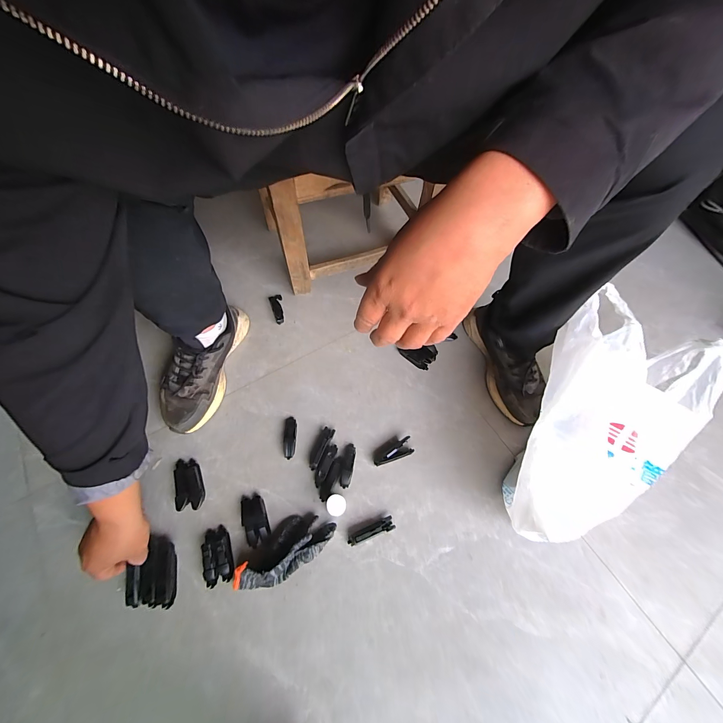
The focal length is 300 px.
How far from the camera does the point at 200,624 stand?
1.529ft

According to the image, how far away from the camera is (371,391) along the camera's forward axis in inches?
26.56

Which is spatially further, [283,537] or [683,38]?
[283,537]

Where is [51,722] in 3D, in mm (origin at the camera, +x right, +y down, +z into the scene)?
(-418, 486, 409)

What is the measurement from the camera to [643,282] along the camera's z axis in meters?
0.938

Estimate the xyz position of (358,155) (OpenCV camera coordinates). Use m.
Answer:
(-0.002, -0.154, 0.227)

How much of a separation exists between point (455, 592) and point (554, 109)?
2.066 feet

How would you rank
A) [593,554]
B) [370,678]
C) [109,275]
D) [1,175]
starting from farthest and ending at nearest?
[593,554] → [370,678] → [109,275] → [1,175]

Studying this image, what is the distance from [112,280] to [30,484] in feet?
1.913

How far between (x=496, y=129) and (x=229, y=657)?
70.7 cm

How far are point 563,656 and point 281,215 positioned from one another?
87.1 centimetres

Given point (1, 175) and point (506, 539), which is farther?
point (506, 539)

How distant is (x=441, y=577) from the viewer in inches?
20.34

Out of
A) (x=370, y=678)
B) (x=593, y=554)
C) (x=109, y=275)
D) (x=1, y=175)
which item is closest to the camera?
(x=1, y=175)

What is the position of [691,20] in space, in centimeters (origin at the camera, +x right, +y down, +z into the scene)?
(18.6, -19.2, 17.1)

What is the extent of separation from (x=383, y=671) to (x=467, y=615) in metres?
0.154

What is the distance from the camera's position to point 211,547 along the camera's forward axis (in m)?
0.498

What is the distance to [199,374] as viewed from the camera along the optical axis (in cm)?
58.0

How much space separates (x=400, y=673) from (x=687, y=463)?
68.7 centimetres

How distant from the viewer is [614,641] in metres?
0.482

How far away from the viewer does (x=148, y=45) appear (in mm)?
100

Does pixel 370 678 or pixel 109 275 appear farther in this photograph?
pixel 370 678

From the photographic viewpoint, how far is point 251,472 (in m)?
0.575
